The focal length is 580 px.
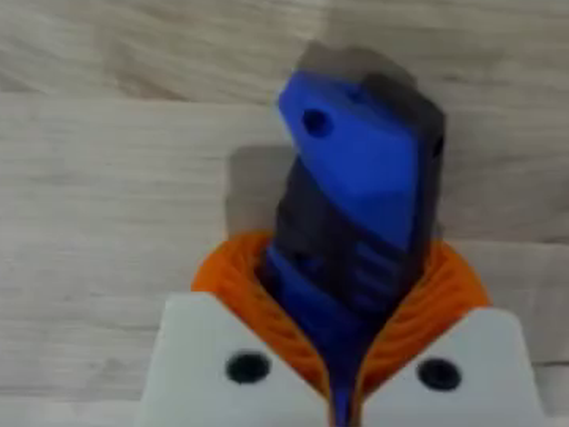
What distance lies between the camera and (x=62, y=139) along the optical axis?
18.8 centimetres

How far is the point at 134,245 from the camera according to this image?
0.210 m

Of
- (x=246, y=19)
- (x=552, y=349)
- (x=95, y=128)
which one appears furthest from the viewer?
(x=552, y=349)

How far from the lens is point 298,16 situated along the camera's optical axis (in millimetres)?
164

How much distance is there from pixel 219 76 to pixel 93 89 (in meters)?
0.039

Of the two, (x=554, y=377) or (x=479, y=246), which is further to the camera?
(x=554, y=377)

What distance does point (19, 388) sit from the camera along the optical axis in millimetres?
253

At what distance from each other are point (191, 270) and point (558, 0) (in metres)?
0.149

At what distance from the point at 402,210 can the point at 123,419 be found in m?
0.173

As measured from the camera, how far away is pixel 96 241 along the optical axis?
210 mm

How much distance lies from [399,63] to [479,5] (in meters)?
0.027

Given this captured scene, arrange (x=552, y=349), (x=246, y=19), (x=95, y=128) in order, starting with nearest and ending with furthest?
1. (x=246, y=19)
2. (x=95, y=128)
3. (x=552, y=349)

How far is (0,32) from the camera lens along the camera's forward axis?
171 mm

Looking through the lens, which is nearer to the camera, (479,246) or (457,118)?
(457,118)

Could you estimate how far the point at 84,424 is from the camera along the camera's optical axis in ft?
0.868

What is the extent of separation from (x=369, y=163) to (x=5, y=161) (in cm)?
11.9

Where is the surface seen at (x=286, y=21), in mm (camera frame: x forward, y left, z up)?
(165, -1, 55)

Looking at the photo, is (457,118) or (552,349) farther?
(552,349)

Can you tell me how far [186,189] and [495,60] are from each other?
0.349 ft

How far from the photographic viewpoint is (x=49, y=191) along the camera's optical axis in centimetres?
19.9

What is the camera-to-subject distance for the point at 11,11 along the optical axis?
0.549 feet

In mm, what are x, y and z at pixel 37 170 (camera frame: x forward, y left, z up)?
(195, 81, 14)

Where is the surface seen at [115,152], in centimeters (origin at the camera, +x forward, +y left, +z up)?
(19.0, 5.4, 2.0)
